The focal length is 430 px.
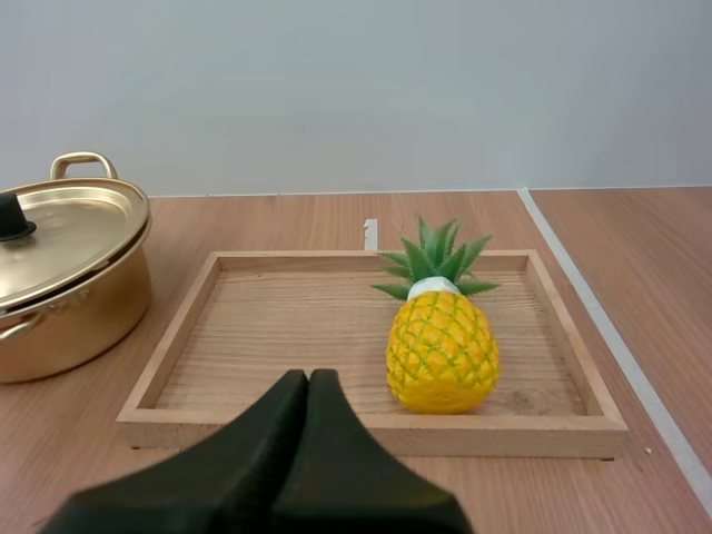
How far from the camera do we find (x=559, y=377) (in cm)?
25.5

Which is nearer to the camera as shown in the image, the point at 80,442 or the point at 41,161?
the point at 80,442

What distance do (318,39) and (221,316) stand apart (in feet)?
0.85

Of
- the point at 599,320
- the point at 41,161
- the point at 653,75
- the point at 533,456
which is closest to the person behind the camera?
the point at 533,456

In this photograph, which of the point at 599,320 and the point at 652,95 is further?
the point at 652,95

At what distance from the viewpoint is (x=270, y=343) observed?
0.29 meters

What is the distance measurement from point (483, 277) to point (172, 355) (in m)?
0.23

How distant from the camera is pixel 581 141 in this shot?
17.09 inches

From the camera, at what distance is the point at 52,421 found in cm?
25.3

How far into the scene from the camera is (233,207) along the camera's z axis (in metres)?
0.46

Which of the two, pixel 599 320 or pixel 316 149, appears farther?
pixel 316 149

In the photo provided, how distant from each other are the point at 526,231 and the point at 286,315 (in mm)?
238

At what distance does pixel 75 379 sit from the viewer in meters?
0.28

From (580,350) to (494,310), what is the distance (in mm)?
64

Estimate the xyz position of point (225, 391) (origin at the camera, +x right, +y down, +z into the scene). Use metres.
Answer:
(-0.080, 0.071, 0.257)

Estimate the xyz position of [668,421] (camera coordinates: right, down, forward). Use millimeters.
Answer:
(172, 83, 237)

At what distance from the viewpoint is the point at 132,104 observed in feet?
1.40

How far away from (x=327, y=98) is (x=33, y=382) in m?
0.33

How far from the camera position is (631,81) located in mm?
396

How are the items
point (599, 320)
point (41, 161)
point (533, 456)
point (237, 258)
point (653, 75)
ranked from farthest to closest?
point (41, 161), point (653, 75), point (237, 258), point (599, 320), point (533, 456)

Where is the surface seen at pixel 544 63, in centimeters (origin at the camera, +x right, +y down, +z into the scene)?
(16.9, -18.9, 38.9)

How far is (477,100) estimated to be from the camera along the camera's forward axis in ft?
1.35

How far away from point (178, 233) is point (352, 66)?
0.23 meters
